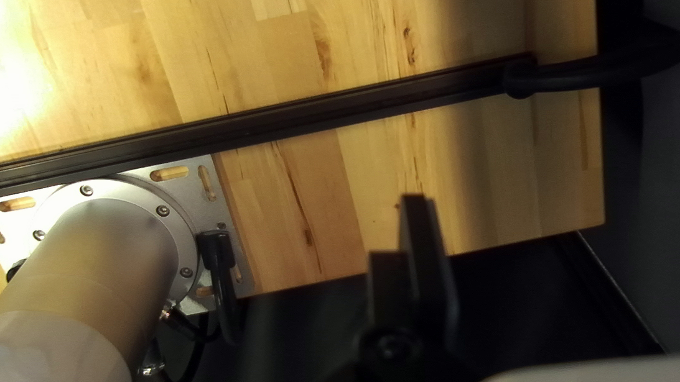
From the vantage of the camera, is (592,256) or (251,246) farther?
(592,256)

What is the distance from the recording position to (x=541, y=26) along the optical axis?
454 mm

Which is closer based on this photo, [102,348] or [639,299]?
[102,348]

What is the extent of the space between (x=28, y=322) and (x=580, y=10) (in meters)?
0.391

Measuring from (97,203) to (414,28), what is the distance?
0.833ft

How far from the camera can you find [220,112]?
1.562 ft

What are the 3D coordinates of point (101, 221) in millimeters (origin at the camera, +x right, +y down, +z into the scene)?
(-160, 21, 445)

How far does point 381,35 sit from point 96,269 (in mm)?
240

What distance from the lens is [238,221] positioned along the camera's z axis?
0.514m

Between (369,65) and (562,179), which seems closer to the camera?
(369,65)

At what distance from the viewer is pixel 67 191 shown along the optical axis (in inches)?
19.40

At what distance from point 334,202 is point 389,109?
0.281 ft

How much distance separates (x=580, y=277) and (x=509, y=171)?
34.1 centimetres

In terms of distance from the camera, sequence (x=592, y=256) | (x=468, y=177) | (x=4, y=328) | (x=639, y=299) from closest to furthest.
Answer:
1. (x=4, y=328)
2. (x=468, y=177)
3. (x=639, y=299)
4. (x=592, y=256)

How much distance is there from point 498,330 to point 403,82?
14.86 inches

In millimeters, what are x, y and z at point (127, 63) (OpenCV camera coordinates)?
(-146, -87, 461)

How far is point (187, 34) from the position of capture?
453 mm

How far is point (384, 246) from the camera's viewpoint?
526 millimetres

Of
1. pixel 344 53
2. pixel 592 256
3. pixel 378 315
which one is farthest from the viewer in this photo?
pixel 592 256

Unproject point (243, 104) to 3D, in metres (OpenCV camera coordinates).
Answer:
(-0.068, -0.061, 0.475)

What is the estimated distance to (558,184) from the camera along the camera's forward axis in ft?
1.657

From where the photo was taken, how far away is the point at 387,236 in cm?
52.2

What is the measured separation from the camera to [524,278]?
0.799 m
